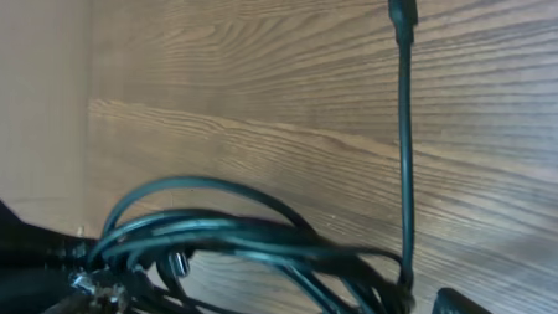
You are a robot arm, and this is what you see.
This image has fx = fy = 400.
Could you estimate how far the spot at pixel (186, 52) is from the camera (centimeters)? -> about 60.3 cm
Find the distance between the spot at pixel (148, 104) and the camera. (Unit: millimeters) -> about 695 mm
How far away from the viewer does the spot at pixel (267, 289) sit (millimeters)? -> about 482 mm
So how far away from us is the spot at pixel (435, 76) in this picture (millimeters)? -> about 331 mm
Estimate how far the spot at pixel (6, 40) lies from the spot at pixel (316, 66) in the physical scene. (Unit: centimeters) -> about 69.4 cm
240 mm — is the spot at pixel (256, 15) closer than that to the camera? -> no
